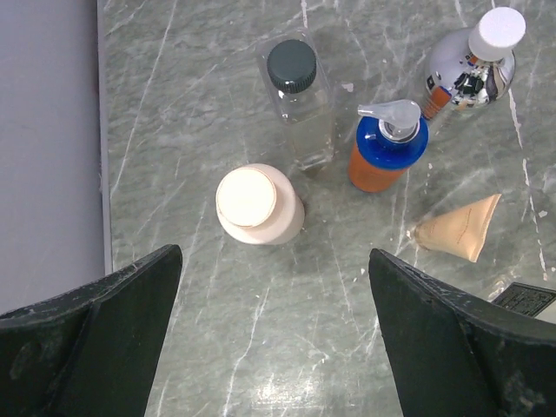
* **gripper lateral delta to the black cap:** right by 7 millimeters
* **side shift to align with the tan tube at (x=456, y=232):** right by 144 millimeters
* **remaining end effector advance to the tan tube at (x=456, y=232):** 85 millimeters
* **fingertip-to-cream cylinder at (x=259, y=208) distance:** 110 millimeters
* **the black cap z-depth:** 238 millimeters
